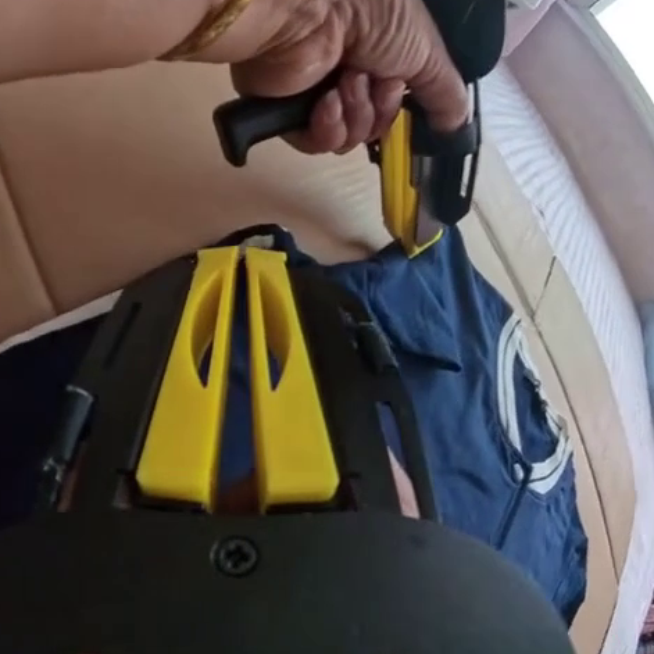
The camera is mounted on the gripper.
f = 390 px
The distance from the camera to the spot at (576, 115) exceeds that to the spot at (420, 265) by 2.059 meters.
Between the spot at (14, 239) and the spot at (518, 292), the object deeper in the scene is the spot at (518, 292).
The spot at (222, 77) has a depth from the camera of 0.494 meters.
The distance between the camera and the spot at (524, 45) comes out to 2.556 meters.
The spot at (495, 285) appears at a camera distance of 0.890 meters.
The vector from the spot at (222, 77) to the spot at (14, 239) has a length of 0.403 meters.
